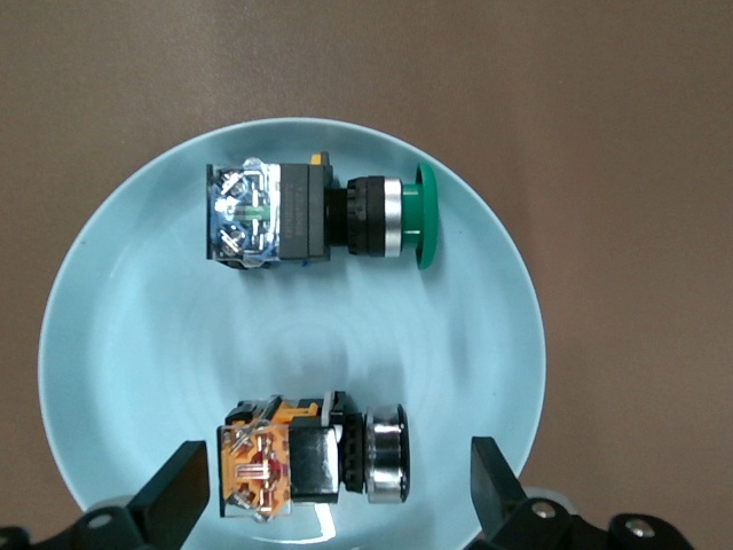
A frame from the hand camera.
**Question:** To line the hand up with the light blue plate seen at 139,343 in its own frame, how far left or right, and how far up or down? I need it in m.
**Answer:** Left 0.081 m, then up 0.036 m.

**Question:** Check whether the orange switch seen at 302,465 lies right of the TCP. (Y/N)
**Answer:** N.

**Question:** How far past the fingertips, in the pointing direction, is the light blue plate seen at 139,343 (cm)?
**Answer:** About 1.3 cm.

